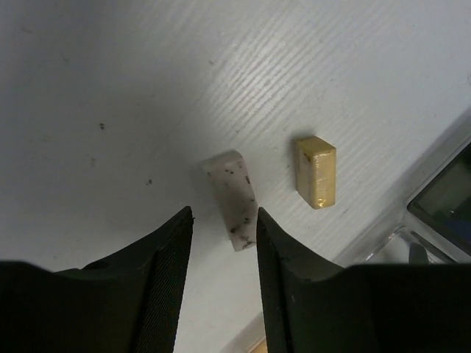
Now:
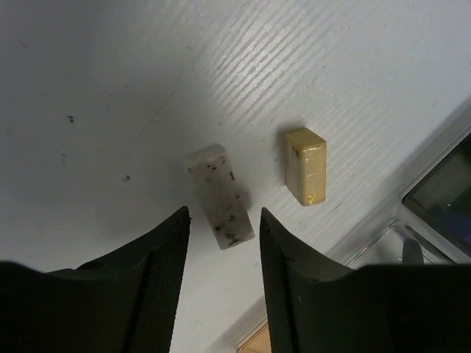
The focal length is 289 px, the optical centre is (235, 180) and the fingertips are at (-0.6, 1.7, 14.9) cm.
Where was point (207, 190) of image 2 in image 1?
[224, 194]
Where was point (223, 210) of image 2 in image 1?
[238, 213]
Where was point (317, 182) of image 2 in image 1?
[327, 186]
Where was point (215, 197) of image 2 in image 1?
[232, 200]
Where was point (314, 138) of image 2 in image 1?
[324, 145]
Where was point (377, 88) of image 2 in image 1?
[381, 100]
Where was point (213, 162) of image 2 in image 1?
[230, 166]
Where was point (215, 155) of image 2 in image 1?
[233, 160]
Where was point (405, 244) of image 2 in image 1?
[411, 249]
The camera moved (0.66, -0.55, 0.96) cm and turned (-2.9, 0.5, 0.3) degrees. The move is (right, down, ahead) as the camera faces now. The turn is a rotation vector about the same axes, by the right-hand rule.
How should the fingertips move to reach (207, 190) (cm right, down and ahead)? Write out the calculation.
Match in image 1: (224, 194)
Lens distortion: small
Without the rotation = (224, 194) rotated by (2.9, -0.5, -0.3) degrees = (222, 179)
Shift in x = 222 - 207 = 15 px
Pixels from centre = 222 - 235 = -13 px
Depth = (focal length * move right - pixels from centre * move ahead) / shift = (289 * 0.66 - (-13) * 0.96) / 15 = (190.74 - (-12.48)) / 15 = 203.22 / 15 = 13.5 cm
Right of the camera = (x - centre x) * depth / focal length = (207 - 235) * 13.5 / 289 = -1.3 cm
Down from the camera = (y - centre y) * depth / focal length = (190 - 180) * 13.5 / 289 = 0.5 cm
Offset = (right, down, depth) - fingertips = (-1.3, 0.5, 13.5) - (-0.6, 1.7, 14.9) = (-0.7, -1.2, -1.4) cm
Between the fingers? maybe
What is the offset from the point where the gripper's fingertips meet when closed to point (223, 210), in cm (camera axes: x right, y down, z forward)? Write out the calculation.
Match in image 1: (238, 213)
Lens distortion: small
Without the rotation = (238, 213) rotated by (2.9, -0.5, -0.3) degrees = (236, 198)
Shift in x = 236 - 223 = 13 px
Pixels from centre = 236 - 235 = 1 px
Depth = (focal length * move right - pixels from centre * move ahead) / shift = (289 * 0.66 - 1 * 0.96) / 13 = (190.74 - 0.96) / 13 = 189.78 / 13 = 14.6 cm
Right of the camera = (x - centre x) * depth / focal length = (223 - 235) * 14.6 / 289 = -0.6 cm
Down from the camera = (y - centre y) * depth / focal length = (210 - 180) * 14.6 / 289 = 1.5 cm
Offset = (right, down, depth) - fingertips = (-0.6, 1.5, 14.6) - (-0.6, 1.7, 14.9) = (0.0, -0.2, -0.3) cm
Between the fingers? yes
